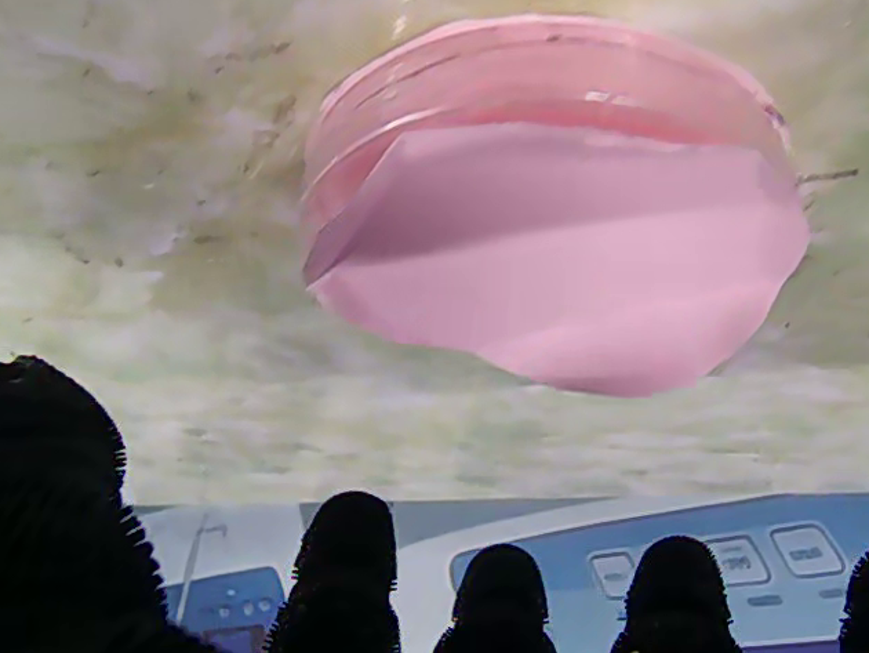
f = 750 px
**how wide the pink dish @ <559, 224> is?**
In reality, the pink dish @ <559, 224> is 87 mm wide.

